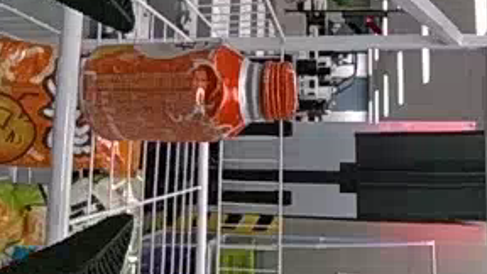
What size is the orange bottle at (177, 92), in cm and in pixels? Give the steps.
Actual size ~ 12.9 cm
Endpoints: (82, 92), (295, 92)
Apparent size = 295 - 82 = 213 px
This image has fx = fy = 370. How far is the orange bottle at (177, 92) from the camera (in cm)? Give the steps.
Distance = focal length * actual size / apparent size = 370 * 12.9 / 213 = 22.4 cm
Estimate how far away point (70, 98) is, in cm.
20.9
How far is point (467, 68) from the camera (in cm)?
425.5
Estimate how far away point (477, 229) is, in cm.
190.5
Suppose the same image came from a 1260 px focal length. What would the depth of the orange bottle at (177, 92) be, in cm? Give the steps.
Distance = focal length * actual size / apparent size = 1260 * 12.9 / 213 = 76.3 cm
